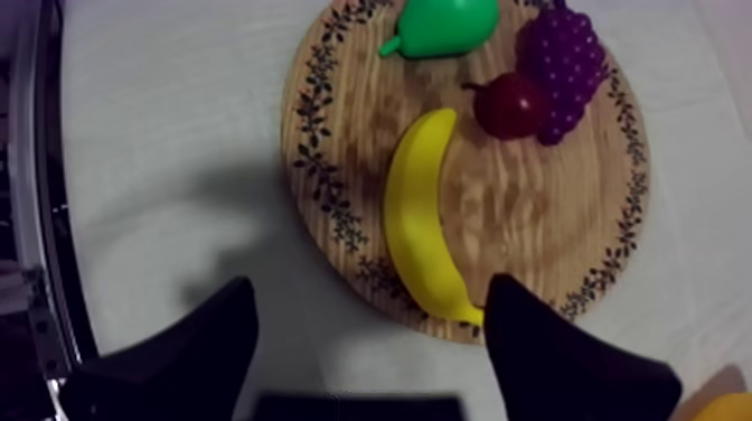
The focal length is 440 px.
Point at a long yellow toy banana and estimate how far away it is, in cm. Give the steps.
Position in the image: (424, 264)
Endpoints: (414, 124), (440, 317)
Size in pixels = √((440 − 414)² + (317 − 124)²) = 195 px
Physical size ≈ 12.1 cm
Depth = focal length × physical size / size in pixels = 440 × 12.1 / 195 = 27.3 cm
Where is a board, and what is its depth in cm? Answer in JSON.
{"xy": [544, 206], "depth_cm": 30.9}
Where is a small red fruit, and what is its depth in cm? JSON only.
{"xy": [510, 104], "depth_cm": 27.6}
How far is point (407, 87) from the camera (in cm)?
30.1
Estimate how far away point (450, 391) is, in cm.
28.1
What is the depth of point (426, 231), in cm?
25.3
